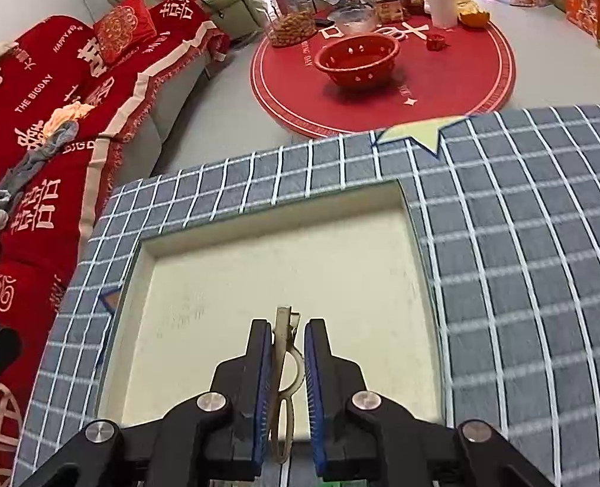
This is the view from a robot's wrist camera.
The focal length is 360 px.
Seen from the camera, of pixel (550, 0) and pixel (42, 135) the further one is pixel (550, 0).
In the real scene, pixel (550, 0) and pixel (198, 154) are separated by 2.39 m, point to point.
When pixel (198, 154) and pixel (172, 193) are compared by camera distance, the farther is pixel (198, 154).
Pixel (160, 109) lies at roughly 1.44 m from the camera.
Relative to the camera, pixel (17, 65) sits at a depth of 1.26 m.
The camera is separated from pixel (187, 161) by 1.58 m.
